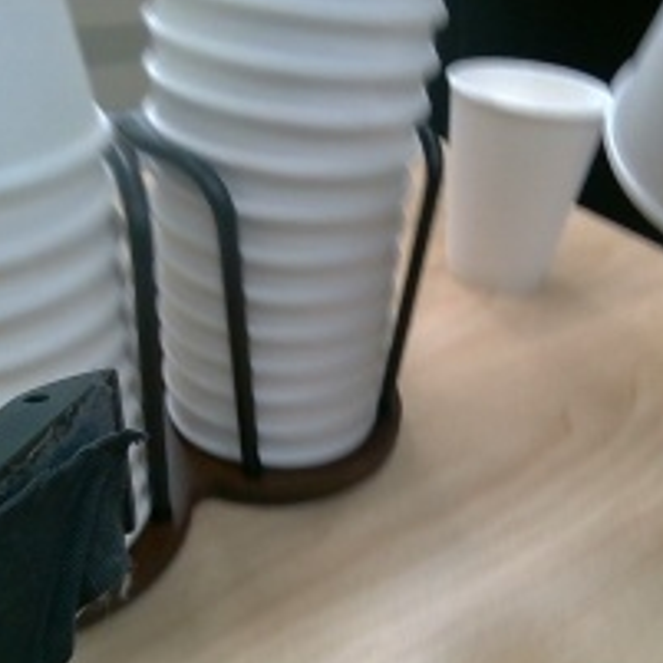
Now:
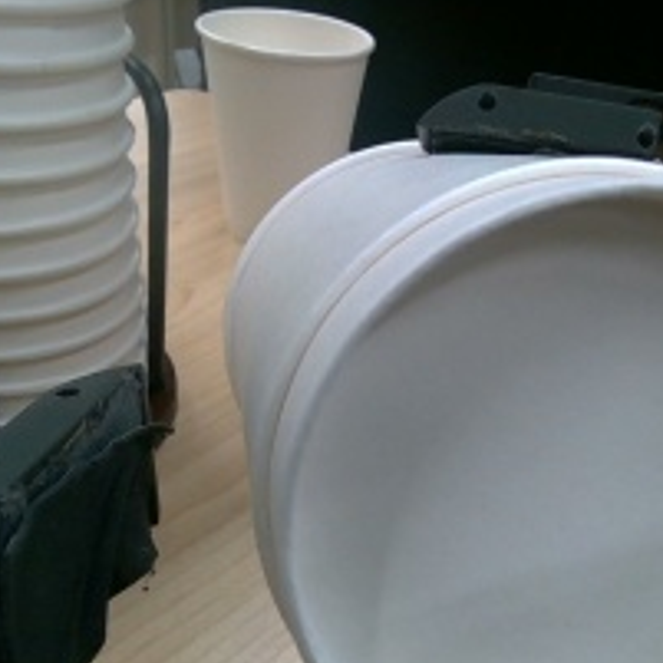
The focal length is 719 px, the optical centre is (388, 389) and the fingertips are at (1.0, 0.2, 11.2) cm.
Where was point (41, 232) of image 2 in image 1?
[324, 268]
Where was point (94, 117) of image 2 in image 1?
[386, 170]
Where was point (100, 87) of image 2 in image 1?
[395, 144]
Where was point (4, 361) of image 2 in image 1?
[274, 378]
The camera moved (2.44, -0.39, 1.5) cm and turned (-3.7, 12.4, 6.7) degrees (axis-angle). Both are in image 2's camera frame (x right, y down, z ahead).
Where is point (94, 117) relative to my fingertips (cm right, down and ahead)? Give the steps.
In image 1: (386, 170)
Lens distortion: small
Corrected for the turn = (386, 170) rotated by (3.7, -12.4, -6.7) degrees = (196, 122)
Parallax in x = 196 - 94 = 102 px
Pixels from centre = 196 - 388 = -192 px
Depth = (focal length * move right - pixels from centre * move ahead) / parallax = (719 * 2.44 - (-192) * 1.5) / 102 = (1754.36 - (-288)) / 102 = 2042.36 / 102 = 20.0 cm
Right of the camera = (x - centre x) * depth / focal length = (94 - 388) * 20.0 / 719 = -8.2 cm
Down from the camera = (y - centre y) * depth / focal length = (117 - 389) * 20.0 / 719 = -7.6 cm
From the fingertips = (right, down, depth) - fingertips = (-8.2, -7.6, 20.0) - (1.0, 0.2, 11.2) = (-9.2, -7.8, 8.8) cm
Between the fingers? no
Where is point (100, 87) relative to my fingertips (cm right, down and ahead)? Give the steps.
In image 1: (395, 144)
Lens distortion: small
Corrected for the turn = (395, 144) rotated by (3.7, -12.4, -6.7) degrees = (202, 94)
Parallax in x = 202 - 100 = 102 px
Pixels from centre = 202 - 388 = -186 px
Depth = (focal length * move right - pixels from centre * move ahead) / parallax = (719 * 2.44 - (-186) * 1.5) / 102 = (1754.36 - (-279)) / 102 = 2033.36 / 102 = 19.9 cm
Right of the camera = (x - centre x) * depth / focal length = (100 - 388) * 19.9 / 719 = -8.0 cm
Down from the camera = (y - centre y) * depth / focal length = (87 - 389) * 19.9 / 719 = -8.4 cm
From the fingertips = (right, down, depth) - fingertips = (-8.0, -8.4, 19.9) - (1.0, 0.2, 11.2) = (-9.0, -8.6, 8.7) cm
Between the fingers? no
